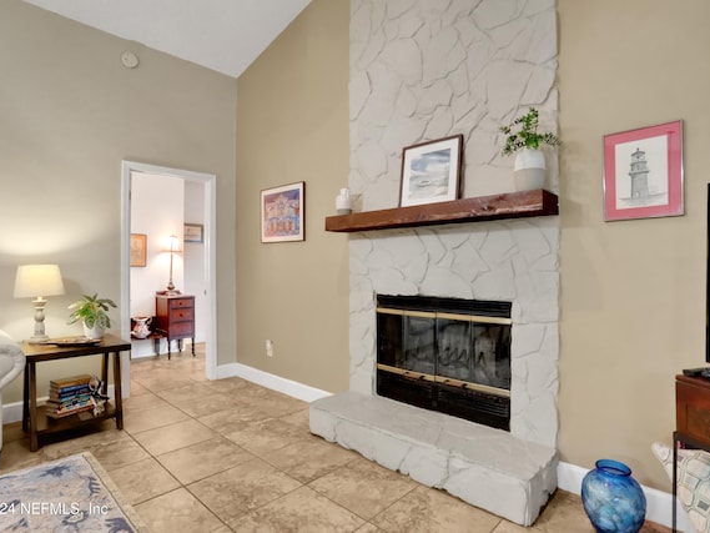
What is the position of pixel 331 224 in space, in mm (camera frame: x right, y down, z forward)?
(-176, -322, 3030)

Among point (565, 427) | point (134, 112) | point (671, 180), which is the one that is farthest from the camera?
point (134, 112)

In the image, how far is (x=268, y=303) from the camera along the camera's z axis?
4.03 m

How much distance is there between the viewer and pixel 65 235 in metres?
3.46

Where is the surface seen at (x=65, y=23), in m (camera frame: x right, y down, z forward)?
(-2.41, -2.03, 3.42)

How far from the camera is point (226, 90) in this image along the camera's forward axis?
4383 mm

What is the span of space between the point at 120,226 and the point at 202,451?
222cm

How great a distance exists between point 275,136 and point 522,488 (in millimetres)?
3508

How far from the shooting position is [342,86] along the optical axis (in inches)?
132

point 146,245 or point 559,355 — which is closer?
point 559,355

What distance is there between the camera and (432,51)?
2714 mm

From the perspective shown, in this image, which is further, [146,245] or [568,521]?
[146,245]

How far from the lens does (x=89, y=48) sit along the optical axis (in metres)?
3.54

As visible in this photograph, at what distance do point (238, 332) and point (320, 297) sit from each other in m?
1.40

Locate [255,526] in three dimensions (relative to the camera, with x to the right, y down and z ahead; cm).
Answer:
(-46, 122, 188)

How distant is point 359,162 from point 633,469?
2.57 meters

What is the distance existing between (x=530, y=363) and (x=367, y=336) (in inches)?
49.5

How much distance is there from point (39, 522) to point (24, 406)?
1.72 m

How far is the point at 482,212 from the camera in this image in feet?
7.18

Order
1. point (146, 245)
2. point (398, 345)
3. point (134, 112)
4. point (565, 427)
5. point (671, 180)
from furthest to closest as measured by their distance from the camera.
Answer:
point (146, 245)
point (134, 112)
point (398, 345)
point (565, 427)
point (671, 180)

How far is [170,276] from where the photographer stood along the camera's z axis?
5698 mm

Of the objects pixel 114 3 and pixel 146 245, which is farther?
pixel 146 245

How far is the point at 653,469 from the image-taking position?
185 centimetres
